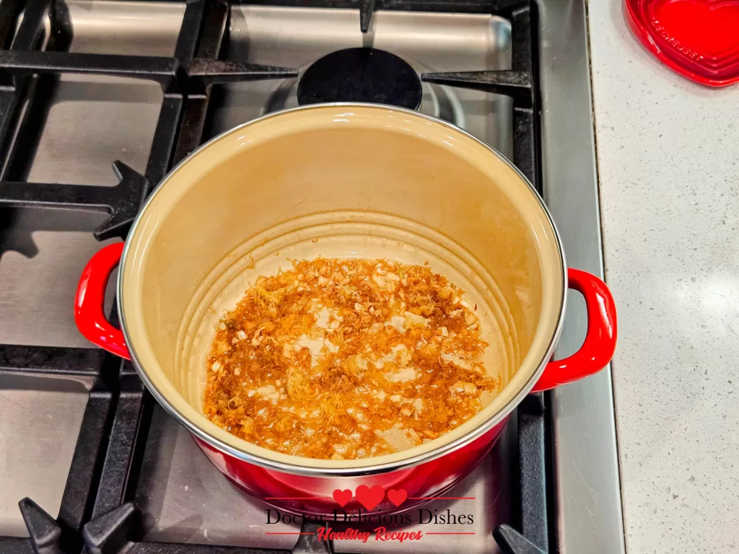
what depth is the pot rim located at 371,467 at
Roughly 45.4 centimetres.
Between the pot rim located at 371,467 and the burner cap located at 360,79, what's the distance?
Looks like 34.5 centimetres.
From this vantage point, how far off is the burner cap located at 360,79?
I'd say 67.2 centimetres.
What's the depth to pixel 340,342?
Approximately 62.9 centimetres.
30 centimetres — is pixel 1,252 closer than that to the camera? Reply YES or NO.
NO
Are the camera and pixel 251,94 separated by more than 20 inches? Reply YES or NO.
YES
